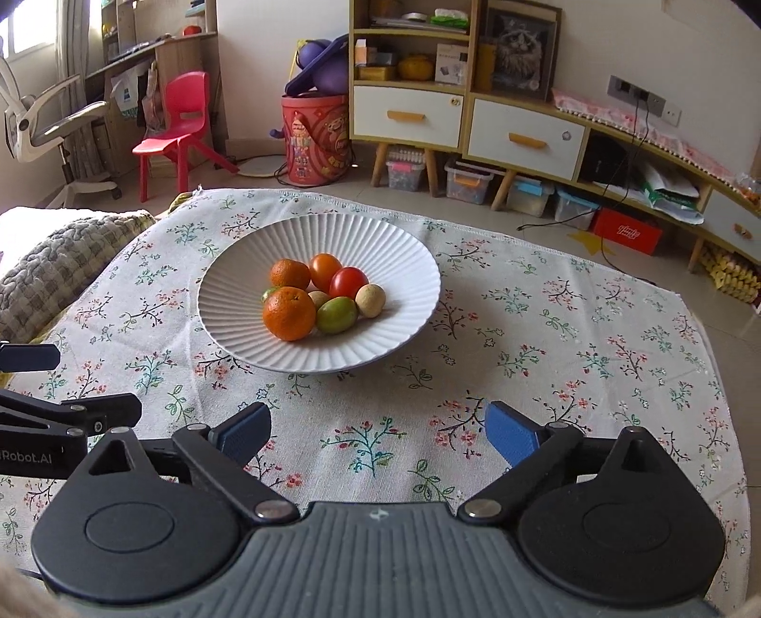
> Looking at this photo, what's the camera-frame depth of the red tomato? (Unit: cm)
Roughly 29.6 cm
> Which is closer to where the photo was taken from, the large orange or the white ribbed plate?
The large orange
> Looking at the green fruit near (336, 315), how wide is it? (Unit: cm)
Roughly 3.4 cm
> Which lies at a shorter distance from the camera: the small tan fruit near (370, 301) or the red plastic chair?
The small tan fruit
